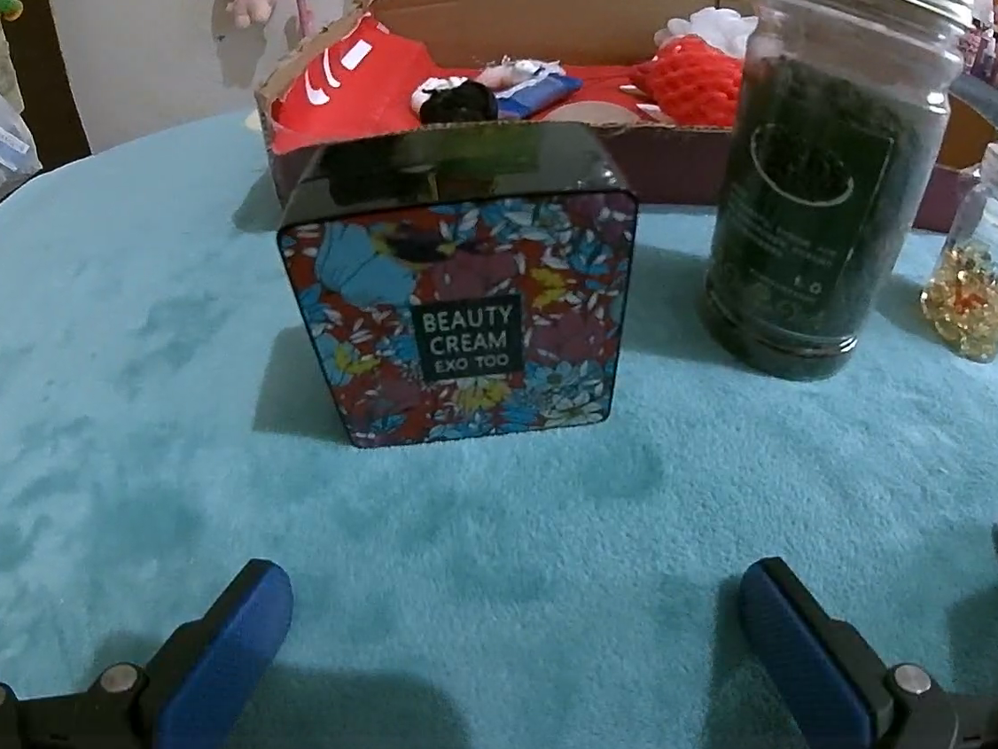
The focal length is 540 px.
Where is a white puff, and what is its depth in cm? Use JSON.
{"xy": [708, 28], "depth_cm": 30.3}
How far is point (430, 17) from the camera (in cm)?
34.6
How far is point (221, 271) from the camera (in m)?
0.20
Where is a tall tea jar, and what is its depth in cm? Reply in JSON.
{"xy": [823, 166], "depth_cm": 10.5}
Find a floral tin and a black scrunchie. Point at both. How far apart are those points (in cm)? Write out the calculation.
Floral tin: pixel (460, 290), depth ≈ 10.6 cm
Black scrunchie: pixel (456, 104), depth ≈ 22.1 cm
Offset across the image ≈ 11.7 cm
Depth offset = 22.1 − 10.6 = 11.5 cm
Distance = √(offset across the image² + depth offset²) = √(11.7² + 11.5²) = 16.4 cm
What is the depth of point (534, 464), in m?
0.13
